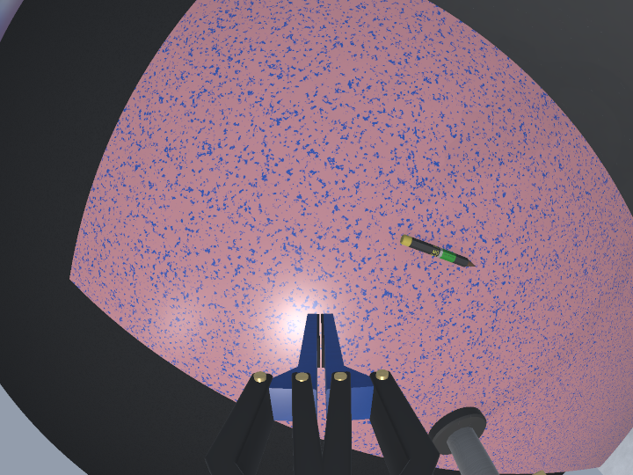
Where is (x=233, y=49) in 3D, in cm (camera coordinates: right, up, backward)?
(-9.0, 20.4, -24.0)

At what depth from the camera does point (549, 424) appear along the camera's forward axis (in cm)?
30.7

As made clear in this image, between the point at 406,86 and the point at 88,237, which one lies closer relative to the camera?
the point at 406,86

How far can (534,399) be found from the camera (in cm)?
29.5

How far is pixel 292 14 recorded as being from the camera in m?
0.232

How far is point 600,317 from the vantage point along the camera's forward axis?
27.4 centimetres

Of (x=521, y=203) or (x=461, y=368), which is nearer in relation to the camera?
(x=521, y=203)

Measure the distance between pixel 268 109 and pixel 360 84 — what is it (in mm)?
96

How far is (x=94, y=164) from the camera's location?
1.162m

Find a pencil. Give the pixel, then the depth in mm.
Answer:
(435,251), 255 mm

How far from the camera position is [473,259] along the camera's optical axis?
0.870 ft

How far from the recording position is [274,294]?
27.5 cm

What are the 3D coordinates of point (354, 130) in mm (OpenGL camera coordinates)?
(37, 104, -251)

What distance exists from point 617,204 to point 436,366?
15.99 inches

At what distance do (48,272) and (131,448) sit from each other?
63.92 inches

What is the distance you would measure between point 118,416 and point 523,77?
8.869 ft

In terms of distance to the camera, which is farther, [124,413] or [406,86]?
[124,413]

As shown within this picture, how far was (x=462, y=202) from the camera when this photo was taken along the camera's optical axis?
0.257 meters
